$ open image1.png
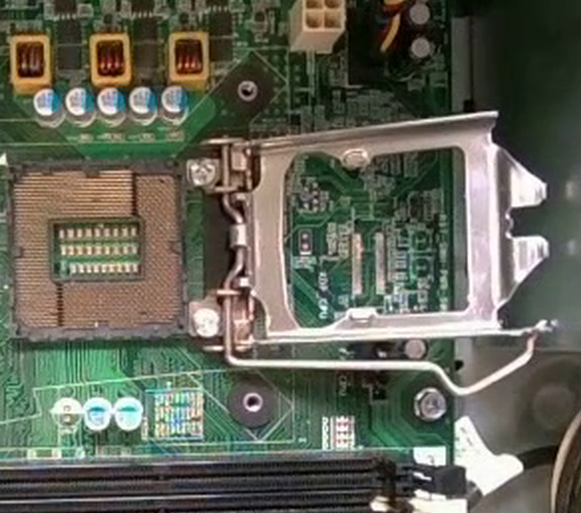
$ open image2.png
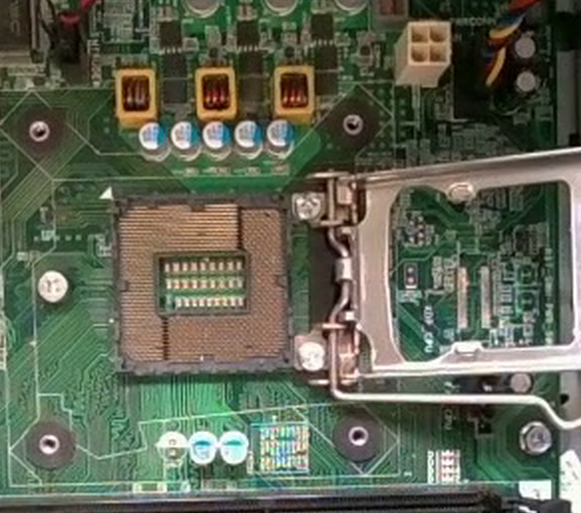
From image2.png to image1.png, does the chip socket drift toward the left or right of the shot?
left
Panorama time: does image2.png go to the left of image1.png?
yes
